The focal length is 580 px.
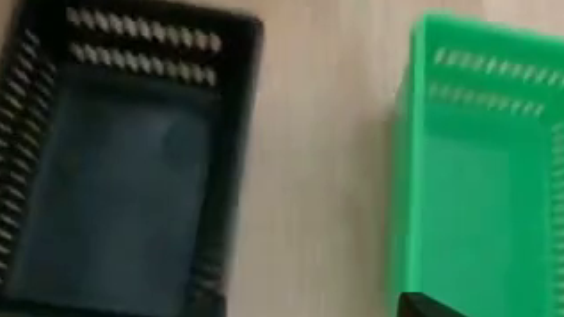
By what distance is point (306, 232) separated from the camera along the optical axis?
29.4 cm

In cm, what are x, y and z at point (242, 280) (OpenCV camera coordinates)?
(-1.9, 6.0, 27.9)

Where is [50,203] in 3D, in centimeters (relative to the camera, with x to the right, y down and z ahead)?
(-11.3, 2.2, 27.7)

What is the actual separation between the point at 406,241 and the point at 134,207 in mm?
133

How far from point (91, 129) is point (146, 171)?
36mm

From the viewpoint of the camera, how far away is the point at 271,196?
29.9 cm

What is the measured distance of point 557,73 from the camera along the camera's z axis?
0.309 metres

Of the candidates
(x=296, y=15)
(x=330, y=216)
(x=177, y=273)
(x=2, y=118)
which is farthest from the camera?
(x=296, y=15)

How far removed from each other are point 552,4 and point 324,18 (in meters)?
0.149

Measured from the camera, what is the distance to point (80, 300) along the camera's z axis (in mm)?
261

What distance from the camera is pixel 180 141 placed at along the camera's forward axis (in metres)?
0.302

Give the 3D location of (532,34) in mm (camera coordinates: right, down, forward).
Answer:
(121, -59, 291)

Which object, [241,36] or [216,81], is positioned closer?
[241,36]

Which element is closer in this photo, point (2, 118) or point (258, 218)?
point (2, 118)

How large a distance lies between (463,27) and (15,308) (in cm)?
24.0

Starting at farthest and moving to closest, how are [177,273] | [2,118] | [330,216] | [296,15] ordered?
1. [296,15]
2. [330,216]
3. [177,273]
4. [2,118]

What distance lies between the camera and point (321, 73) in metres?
0.334

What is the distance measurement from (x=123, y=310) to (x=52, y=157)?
0.086 meters

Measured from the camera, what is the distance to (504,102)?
1.076 feet

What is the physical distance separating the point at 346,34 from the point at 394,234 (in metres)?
0.133

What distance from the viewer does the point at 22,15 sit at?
26.1cm

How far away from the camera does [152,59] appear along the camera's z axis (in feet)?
0.974
